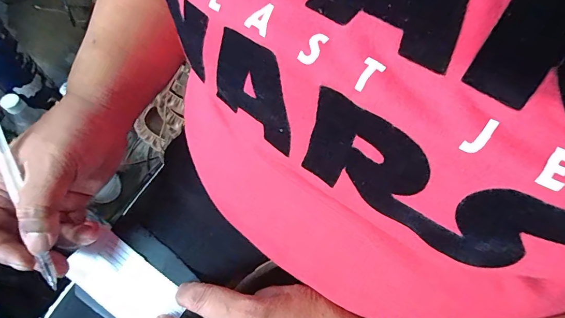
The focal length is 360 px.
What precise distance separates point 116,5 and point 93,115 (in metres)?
0.091

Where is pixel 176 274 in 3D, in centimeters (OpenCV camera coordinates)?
(-8.3, 9.2, 28.1)

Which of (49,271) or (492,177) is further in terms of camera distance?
(49,271)

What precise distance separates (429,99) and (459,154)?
0.80 inches

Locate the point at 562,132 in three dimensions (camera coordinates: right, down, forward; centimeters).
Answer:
(8.3, -0.8, 10.6)

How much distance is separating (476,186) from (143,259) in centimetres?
24.9

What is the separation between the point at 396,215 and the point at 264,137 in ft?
0.247

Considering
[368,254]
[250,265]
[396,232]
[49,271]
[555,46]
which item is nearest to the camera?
[555,46]

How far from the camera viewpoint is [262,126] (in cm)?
18.2

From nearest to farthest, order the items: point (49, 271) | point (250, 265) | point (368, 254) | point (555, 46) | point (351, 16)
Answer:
point (555, 46) → point (351, 16) → point (368, 254) → point (49, 271) → point (250, 265)

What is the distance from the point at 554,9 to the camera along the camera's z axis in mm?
103

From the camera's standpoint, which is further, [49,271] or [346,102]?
[49,271]

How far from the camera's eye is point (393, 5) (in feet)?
0.415

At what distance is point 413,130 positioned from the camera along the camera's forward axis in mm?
122

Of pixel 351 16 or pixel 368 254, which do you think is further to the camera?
pixel 368 254

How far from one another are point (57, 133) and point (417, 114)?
0.229 m

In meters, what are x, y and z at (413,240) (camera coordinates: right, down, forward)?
(0.059, 0.037, 0.160)

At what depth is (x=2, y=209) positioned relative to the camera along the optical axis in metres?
0.236

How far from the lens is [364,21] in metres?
0.130

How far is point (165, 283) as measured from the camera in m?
0.275

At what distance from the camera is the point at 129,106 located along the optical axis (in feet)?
0.956

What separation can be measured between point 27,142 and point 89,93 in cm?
5.2

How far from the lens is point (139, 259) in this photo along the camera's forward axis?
28.1 centimetres
